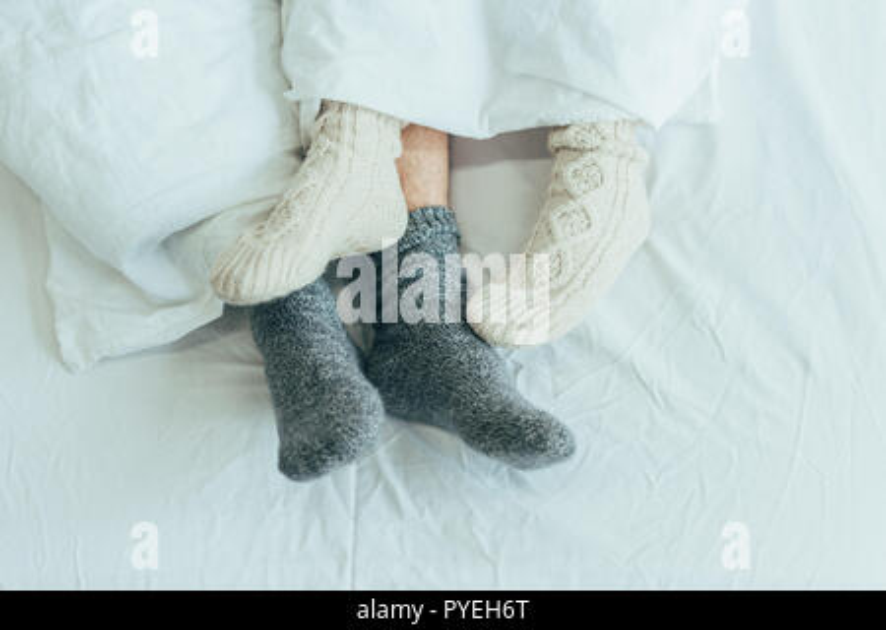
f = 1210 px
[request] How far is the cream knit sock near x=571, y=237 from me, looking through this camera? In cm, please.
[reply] ~123.0 centimetres
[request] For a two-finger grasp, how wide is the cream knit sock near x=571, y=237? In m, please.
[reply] ~0.098 metres
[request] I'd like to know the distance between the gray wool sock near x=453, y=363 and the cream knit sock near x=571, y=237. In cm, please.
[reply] ~17.6 centimetres
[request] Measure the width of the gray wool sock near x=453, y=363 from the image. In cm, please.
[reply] ~11.8 centimetres
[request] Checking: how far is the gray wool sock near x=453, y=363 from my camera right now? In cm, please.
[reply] ~120.7 centimetres
